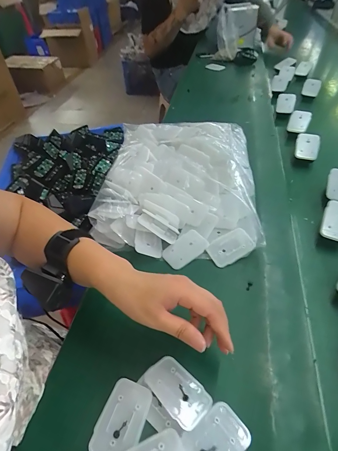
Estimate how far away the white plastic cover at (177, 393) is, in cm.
29.1
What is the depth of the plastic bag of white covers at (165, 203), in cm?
51.1
